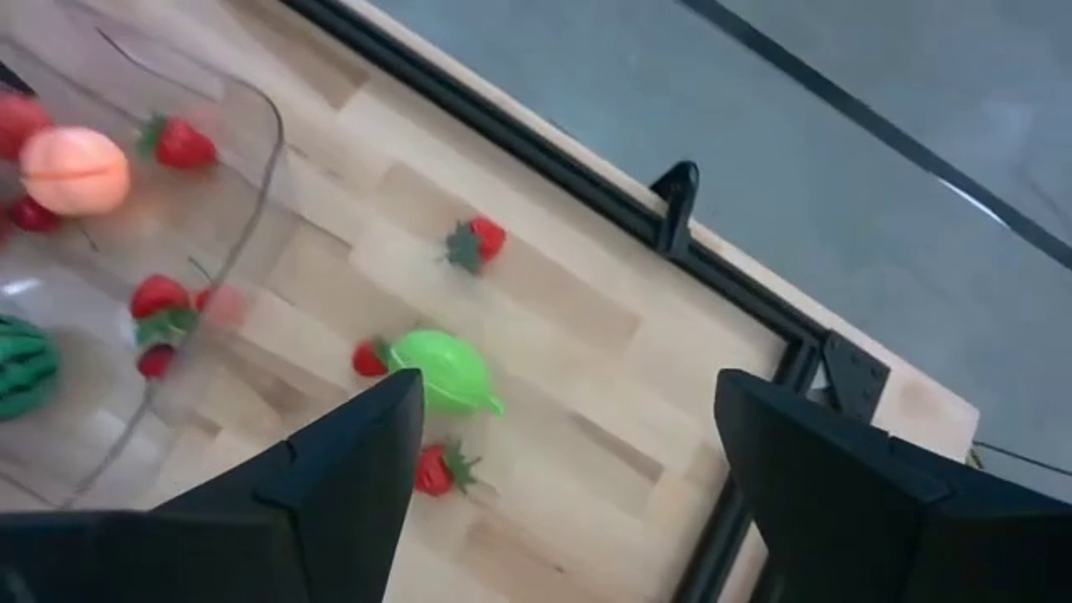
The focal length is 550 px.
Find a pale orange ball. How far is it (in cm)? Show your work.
Location: (72, 161)
Edge pixels: (75, 128), (75, 215)
Apparent size = 215 - 128 = 87 px
True size: about 5.2 cm
Depth = focal length * true size / apparent size = 550 * 5.2 / 87 = 32.9 cm
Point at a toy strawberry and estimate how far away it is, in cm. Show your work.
Location: (478, 237)
Edge pixels: (457, 266), (492, 220)
Apparent size = sqrt((492 - 457)^2 + (266 - 220)^2) = 58 px
True size: about 4.1 cm
Depth = focal length * true size / apparent size = 550 * 4.1 / 58 = 38.9 cm
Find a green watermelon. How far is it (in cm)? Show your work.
Location: (27, 350)
Edge pixels: (29, 324), (29, 409)
Apparent size = 409 - 324 = 85 px
True size: about 4.8 cm
Depth = focal length * true size / apparent size = 550 * 4.8 / 85 = 31.1 cm
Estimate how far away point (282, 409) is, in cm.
36.0
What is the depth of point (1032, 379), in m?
1.529
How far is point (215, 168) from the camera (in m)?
0.380
